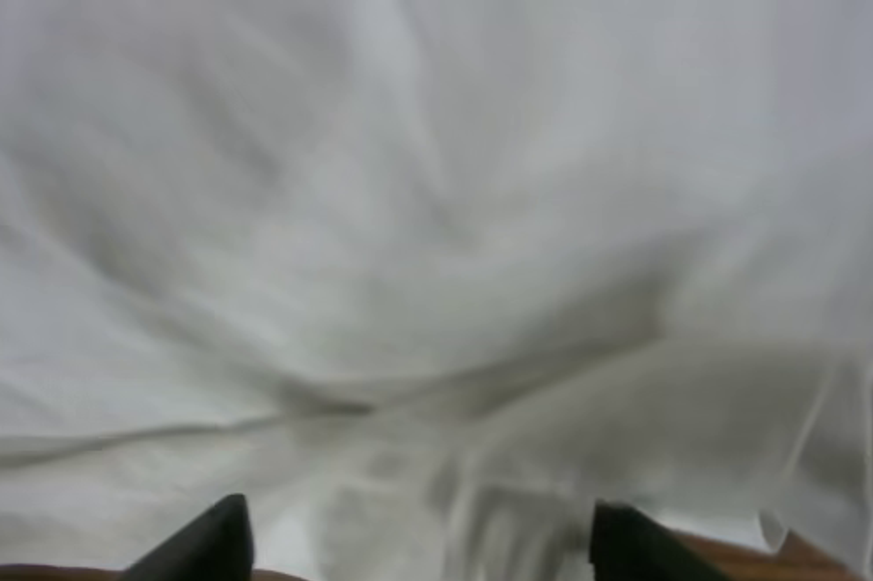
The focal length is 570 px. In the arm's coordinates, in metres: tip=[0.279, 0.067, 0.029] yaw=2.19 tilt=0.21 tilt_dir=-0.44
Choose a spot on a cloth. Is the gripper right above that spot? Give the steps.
Cloth: pixel (433, 272)
Spot straight below the gripper: (467, 383)
Error right in the picture ≈ -0.008 m
Error up in the picture ≈ 0.027 m
Picture right, in the arm's axes = (cos(yaw), sin(yaw)) = (cos(2.19), sin(2.19)) = (-0.580, 0.814)
Picture up, in the arm's axes = (-sin(yaw), cos(yaw)) = (-0.814, -0.580)
Move = error right × picture right + error up × picture up = -0.008 × (-0.580, 0.814) + 0.027 × (-0.814, -0.580) = (-0.017, -0.022) m
Goal = tip + move = (0.279, 0.067) + (-0.017, -0.022) = (0.262, 0.045) m
Length of the move = √((-0.017)² + (-0.022)²) = 0.028 m
Lined up (within 0.02 m)? 0.028 ≥ 0.02, so no
